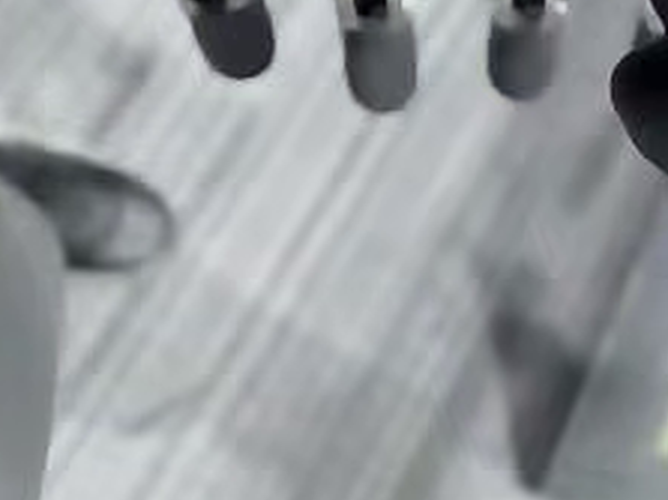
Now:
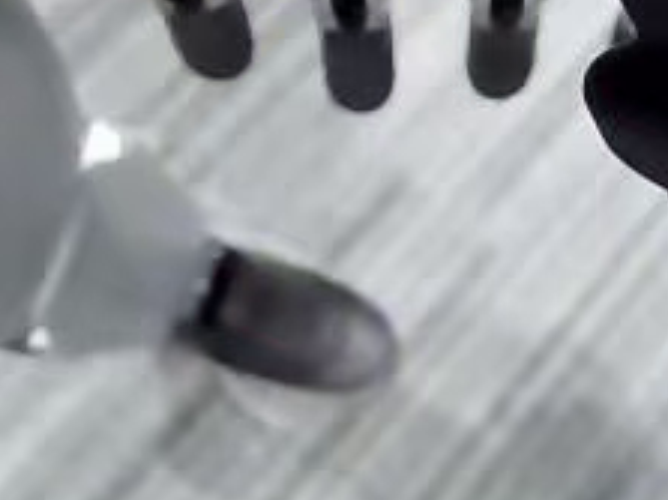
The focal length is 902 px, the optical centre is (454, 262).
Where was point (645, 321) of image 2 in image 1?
[417, 152]
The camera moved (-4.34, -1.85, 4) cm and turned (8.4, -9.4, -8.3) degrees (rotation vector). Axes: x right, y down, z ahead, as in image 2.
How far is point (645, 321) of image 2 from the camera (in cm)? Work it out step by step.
In image 1: (417, 152)
Lens distortion: small
With the camera's turn undone = (417, 152) rotated by (-8.4, 9.4, 8.3) degrees = (572, 291)
Parallax in x = 572 - 645 = -73 px
Pixels from centre = 572 - 454 = 118 px
Depth = (focal length * move right - pixels from centre * move ahead) / parallax = (902 * (-4.34) - 118 * 4) / (-73) = (-3914.68 - 472) / (-73) = -4386.68 / (-73) = 60.1 cm
